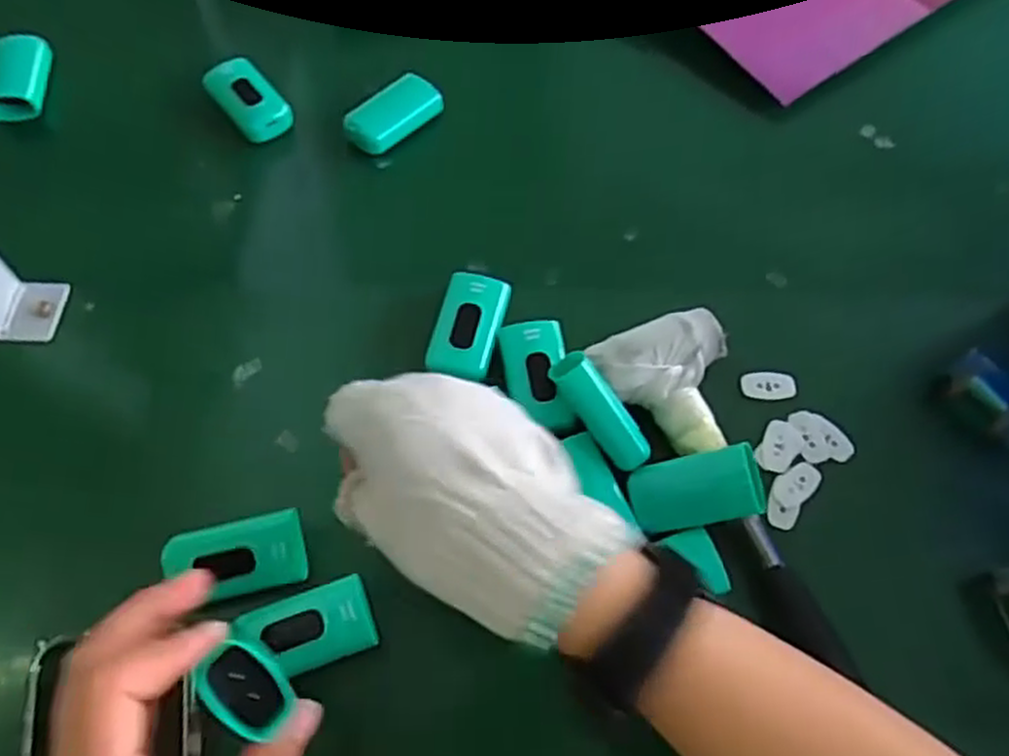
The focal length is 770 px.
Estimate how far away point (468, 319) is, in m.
0.442
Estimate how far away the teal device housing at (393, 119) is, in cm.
54.1
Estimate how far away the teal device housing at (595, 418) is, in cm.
40.5
